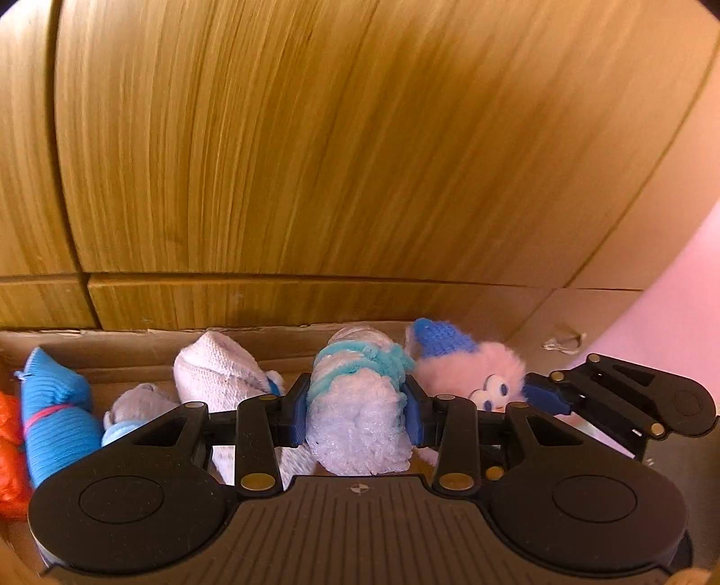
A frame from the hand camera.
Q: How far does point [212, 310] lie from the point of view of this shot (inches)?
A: 6.5 in
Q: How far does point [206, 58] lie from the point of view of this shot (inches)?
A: 3.0 in
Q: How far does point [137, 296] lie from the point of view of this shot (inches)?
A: 5.5 in
